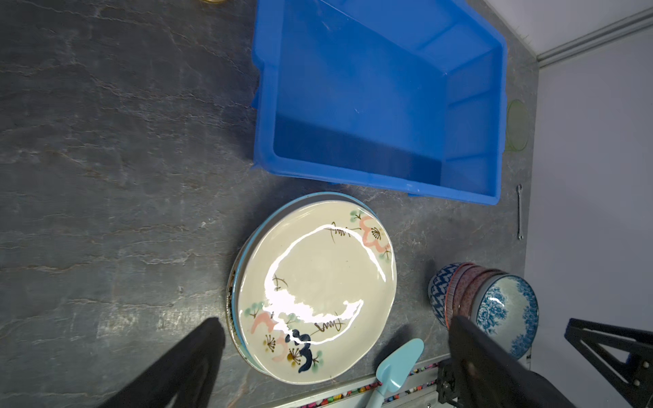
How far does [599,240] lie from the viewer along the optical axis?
1.777 ft

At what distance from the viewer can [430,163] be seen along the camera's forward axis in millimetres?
410

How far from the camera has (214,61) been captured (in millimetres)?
245

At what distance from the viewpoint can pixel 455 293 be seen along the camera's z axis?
34.7 cm

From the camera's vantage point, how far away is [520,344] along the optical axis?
0.334 m

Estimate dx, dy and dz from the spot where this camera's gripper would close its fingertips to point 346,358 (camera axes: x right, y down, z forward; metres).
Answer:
(0.020, 0.134, 0.193)

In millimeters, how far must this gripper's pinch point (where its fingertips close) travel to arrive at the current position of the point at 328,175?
129

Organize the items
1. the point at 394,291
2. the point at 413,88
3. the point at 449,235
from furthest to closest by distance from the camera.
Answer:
1. the point at 449,235
2. the point at 413,88
3. the point at 394,291

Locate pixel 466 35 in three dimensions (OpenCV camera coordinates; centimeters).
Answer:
(20.1, -22.8, 34.1)

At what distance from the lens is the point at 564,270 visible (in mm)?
582

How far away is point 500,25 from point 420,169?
44.6 centimetres

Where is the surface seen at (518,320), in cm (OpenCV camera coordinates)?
(28.3, 17.0, 34.7)

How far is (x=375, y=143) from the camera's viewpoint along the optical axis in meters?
0.349

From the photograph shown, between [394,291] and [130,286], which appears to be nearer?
[130,286]

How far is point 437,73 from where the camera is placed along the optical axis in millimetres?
416

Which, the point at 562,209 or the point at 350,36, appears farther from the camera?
the point at 562,209

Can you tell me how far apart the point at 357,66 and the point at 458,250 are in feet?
1.236

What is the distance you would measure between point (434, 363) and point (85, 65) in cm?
62.2

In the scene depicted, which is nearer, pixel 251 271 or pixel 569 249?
pixel 251 271

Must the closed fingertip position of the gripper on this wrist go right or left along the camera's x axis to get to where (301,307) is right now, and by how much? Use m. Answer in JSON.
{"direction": "left", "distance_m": 0.034}

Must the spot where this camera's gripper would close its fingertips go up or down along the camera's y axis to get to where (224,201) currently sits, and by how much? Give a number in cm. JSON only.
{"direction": "up", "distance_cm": 4.9}

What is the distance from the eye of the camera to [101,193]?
20.3 centimetres

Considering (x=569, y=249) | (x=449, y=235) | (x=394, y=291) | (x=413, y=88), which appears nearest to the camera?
(x=394, y=291)

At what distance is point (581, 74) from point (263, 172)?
85.8 centimetres

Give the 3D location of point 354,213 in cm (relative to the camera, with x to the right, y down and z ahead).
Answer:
(2.9, 1.5, 28.1)

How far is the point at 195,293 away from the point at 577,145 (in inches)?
34.51

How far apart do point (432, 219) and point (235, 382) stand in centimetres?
37.3
